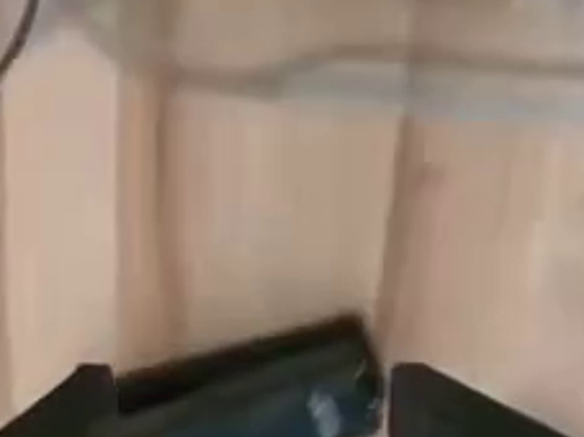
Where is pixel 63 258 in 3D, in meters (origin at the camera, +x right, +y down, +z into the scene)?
(-0.081, 0.014, 0.286)

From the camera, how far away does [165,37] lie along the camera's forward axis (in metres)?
0.259

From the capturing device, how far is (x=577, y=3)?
0.798ft

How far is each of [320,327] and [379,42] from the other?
9.4 cm

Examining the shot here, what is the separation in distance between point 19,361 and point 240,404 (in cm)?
10.1

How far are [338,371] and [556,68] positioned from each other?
109 mm

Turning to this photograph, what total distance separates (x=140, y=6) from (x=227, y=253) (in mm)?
84

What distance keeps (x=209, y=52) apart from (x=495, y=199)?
0.098m

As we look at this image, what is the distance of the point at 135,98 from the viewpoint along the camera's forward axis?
10.45 inches

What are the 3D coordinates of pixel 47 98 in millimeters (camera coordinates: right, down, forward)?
(-81, -39, 269)

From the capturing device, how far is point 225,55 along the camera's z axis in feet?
0.847

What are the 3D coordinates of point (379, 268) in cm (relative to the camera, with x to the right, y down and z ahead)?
(2.7, 1.6, 27.4)

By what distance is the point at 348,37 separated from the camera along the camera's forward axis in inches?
9.95

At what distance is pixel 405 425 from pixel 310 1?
0.570ft

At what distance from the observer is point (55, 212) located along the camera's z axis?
28.1 centimetres

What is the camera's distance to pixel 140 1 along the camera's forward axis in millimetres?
256

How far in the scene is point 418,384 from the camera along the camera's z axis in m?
0.101

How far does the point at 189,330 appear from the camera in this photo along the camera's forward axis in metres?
0.289
